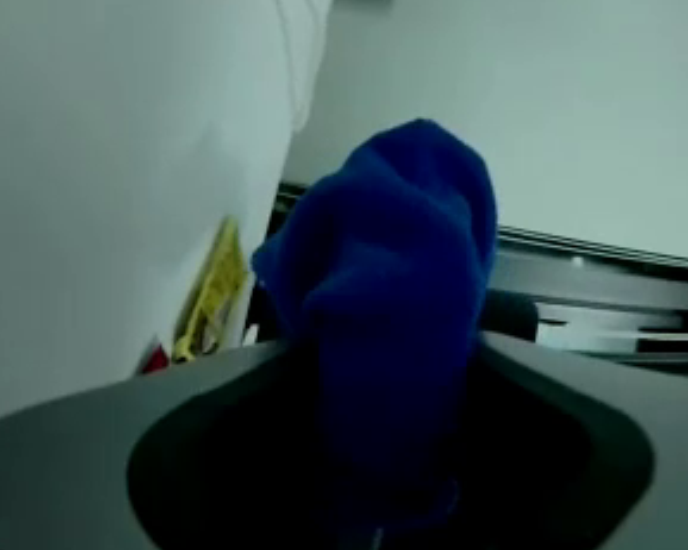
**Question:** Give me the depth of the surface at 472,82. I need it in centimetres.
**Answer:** 47.6 cm

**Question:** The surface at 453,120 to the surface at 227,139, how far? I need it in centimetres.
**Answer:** 39.9 cm

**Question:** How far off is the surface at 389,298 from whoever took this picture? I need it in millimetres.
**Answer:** 79 mm

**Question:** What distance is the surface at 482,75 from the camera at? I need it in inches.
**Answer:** 18.7 in

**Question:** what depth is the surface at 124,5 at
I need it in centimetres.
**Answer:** 8.3 cm

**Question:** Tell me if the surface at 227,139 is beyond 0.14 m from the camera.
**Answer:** yes

